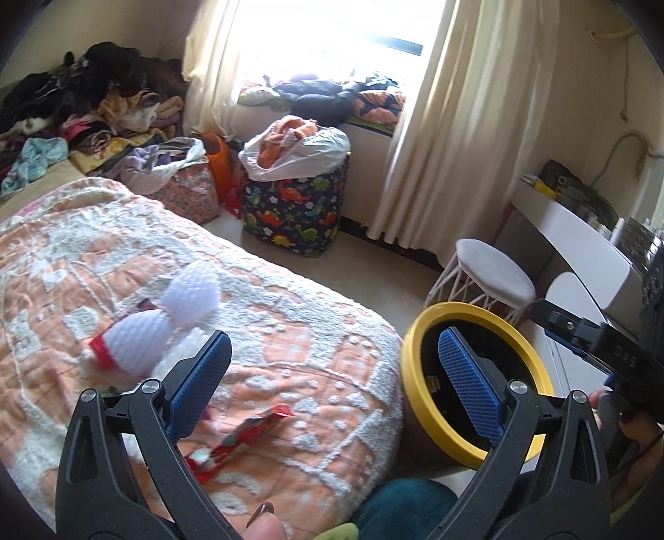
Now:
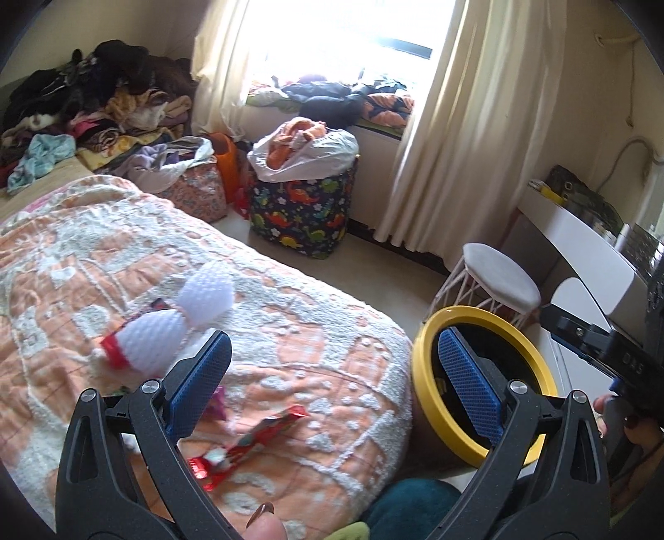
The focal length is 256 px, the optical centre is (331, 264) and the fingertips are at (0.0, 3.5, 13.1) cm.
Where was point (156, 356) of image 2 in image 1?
[142, 356]
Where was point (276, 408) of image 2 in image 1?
[261, 408]
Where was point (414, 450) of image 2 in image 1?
[405, 449]
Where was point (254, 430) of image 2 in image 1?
[238, 430]
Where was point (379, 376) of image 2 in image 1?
[367, 374]
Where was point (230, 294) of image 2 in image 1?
[215, 293]
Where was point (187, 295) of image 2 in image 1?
[172, 294]
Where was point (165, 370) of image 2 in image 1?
[154, 370]
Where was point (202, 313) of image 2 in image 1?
[187, 313]
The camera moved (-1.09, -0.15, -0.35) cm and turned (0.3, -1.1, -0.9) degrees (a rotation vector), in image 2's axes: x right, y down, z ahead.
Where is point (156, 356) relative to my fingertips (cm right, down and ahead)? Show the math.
Match in image 1: (142, 356)
Lens distortion: too large to triangulate
Depth by eye ~ 17.2 cm
Right of the camera ~ -15.1 cm
Down from the camera ~ 7.9 cm
Offset = (right, down, depth) - fingertips = (-15.1, 7.9, 17.2) - (0.0, 3.5, 13.1) = (-15.1, 4.4, 4.1) cm
Between the fingers? no
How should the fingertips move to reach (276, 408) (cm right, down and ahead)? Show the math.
Match in image 1: (261, 408)
Lens distortion: too large to triangulate
Depth by eye ~ 20.4 cm
Right of the camera ~ -5.1 cm
Down from the camera ~ 13.2 cm
Offset = (right, down, depth) - fingertips = (-5.1, 13.2, 20.4) - (0.0, 3.5, 13.1) = (-5.1, 9.7, 7.3) cm
Between the fingers? no
